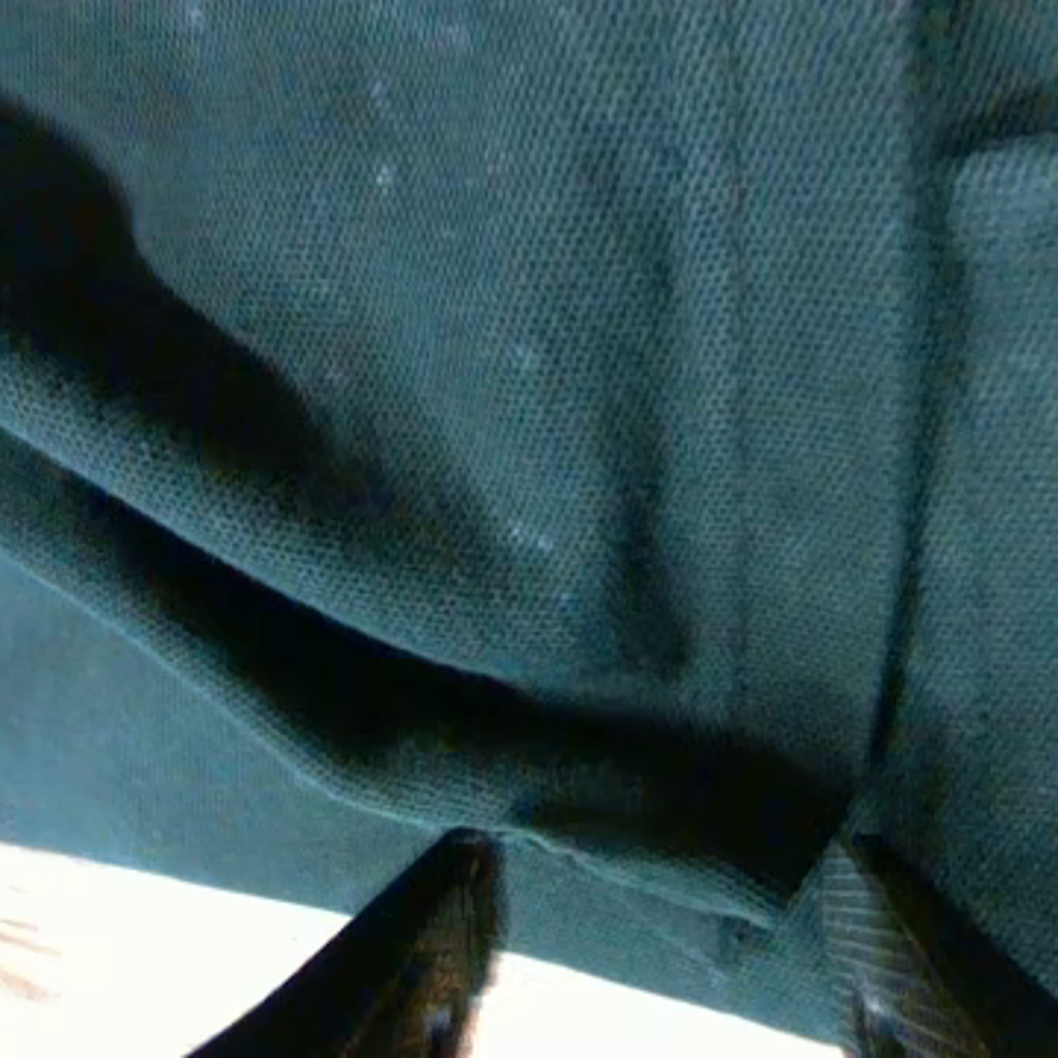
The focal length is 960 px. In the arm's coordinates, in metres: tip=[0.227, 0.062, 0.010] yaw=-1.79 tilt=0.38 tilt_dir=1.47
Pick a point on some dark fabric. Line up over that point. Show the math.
Dark fabric: pixel (448, 407)
Going straight down, the gripper lands at: (698, 807)
Gap right in the picture: about -0.031 m
Gap up in the picture: about 0.039 m
Picture right, in the arm's axes = (cos(yaw), sin(yaw)) = (cos(-1.79), sin(-1.79)) = (-0.217, -0.976)
Picture up, in the arm's axes = (-sin(yaw), cos(yaw)) = (0.976, -0.217)
Move = gap right * picture right + gap up * picture up = -0.031 * (-0.217, -0.976) + 0.039 * (0.976, -0.217) = (0.045, 0.022) m
Goal = tip + move = (0.227, 0.062) + (0.045, 0.022) = (0.272, 0.084) m
Length of the move = sqrt(0.045^2 + 0.022^2) = 0.050 m
Already lined up (within 0.02 m)? 0.050 >= 0.02, so no
